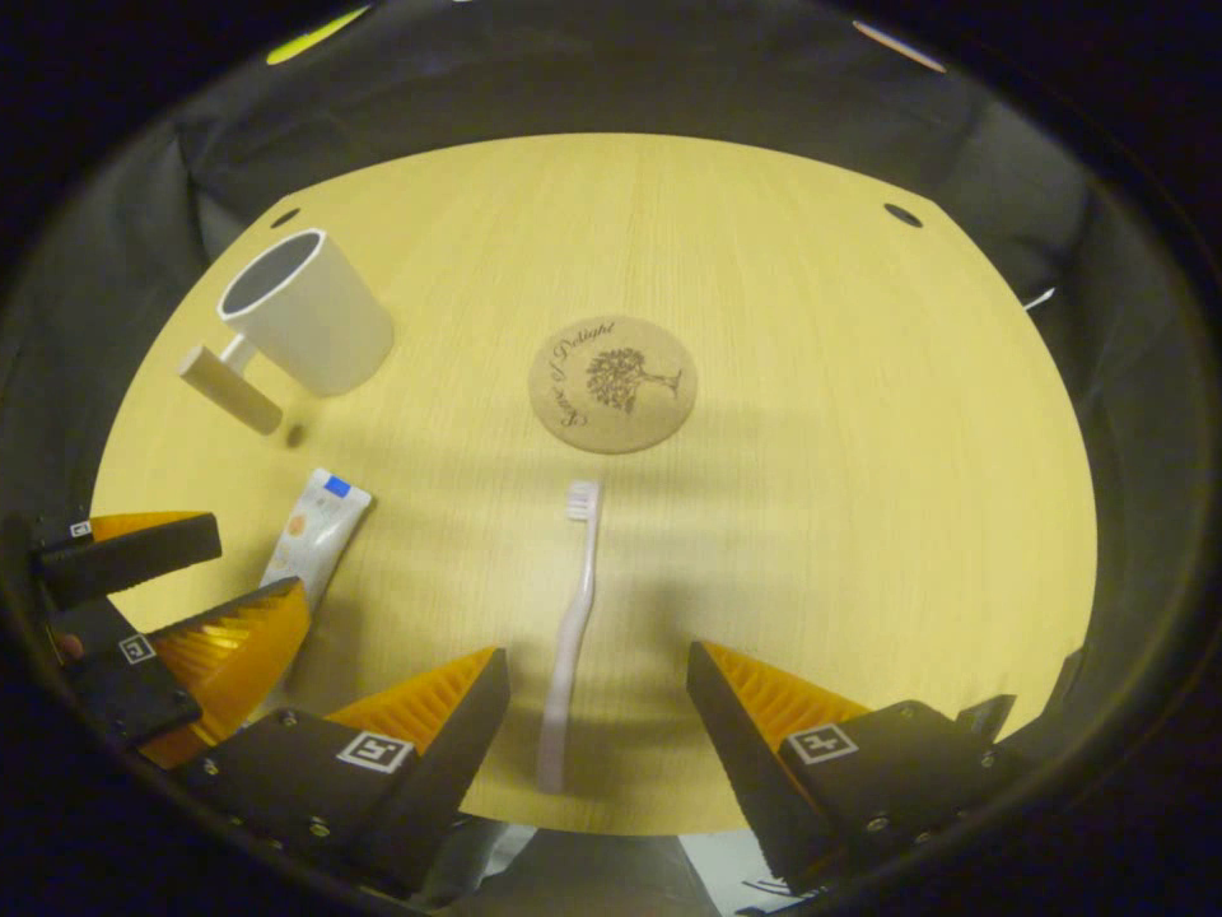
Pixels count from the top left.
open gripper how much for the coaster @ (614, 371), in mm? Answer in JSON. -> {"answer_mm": 94}
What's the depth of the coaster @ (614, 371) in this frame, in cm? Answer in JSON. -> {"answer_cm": 22.2}
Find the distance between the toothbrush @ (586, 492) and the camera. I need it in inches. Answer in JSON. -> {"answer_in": 8.0}
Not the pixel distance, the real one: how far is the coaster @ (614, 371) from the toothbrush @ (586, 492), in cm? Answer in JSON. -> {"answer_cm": 7.9}
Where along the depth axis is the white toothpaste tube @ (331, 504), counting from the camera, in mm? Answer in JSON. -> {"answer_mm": 187}
